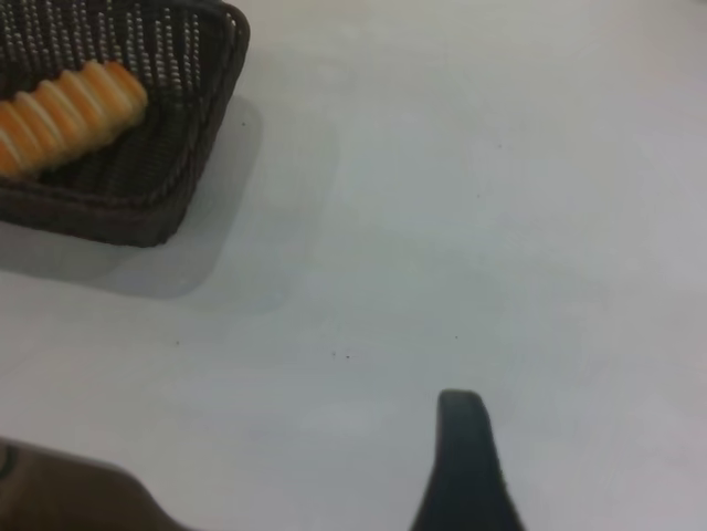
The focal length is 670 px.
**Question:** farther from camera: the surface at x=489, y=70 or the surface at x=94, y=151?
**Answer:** the surface at x=489, y=70

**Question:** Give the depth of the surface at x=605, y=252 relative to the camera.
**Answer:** That's 51.5 cm.

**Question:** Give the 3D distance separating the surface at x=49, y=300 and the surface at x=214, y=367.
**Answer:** Approximately 12.7 cm.

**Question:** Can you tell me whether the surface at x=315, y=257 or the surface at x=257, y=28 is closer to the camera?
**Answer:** The surface at x=315, y=257 is closest.

